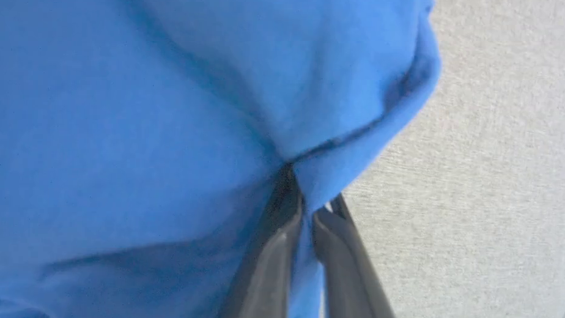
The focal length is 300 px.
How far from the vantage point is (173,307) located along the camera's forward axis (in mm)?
98

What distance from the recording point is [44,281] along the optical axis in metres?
0.09

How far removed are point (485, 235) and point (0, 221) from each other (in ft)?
0.68

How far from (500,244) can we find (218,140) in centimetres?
17.2

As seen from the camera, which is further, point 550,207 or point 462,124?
point 550,207

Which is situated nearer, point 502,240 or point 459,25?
point 459,25

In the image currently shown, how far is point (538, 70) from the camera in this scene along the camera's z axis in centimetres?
15.9

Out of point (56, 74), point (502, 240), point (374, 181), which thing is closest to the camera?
point (56, 74)

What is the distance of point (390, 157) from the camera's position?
0.14m

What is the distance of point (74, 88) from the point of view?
0.08 m

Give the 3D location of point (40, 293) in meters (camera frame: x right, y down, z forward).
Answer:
(-0.072, 0.040, 0.093)

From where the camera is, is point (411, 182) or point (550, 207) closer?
point (411, 182)

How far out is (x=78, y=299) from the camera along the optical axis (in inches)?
3.73

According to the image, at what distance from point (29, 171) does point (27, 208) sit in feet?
0.03

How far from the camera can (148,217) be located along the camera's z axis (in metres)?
0.09

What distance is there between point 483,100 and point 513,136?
3.1 cm

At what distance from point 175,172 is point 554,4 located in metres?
0.22

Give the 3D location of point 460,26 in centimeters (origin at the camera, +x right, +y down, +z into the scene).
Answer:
(8.9, -6.6, 14.3)

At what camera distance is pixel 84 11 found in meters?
0.08

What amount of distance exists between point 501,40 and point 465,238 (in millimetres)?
107

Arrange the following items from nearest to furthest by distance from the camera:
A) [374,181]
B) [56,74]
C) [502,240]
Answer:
1. [56,74]
2. [374,181]
3. [502,240]

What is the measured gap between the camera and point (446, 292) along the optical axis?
0.16 meters

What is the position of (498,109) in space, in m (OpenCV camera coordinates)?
(0.114, -0.026, 0.154)
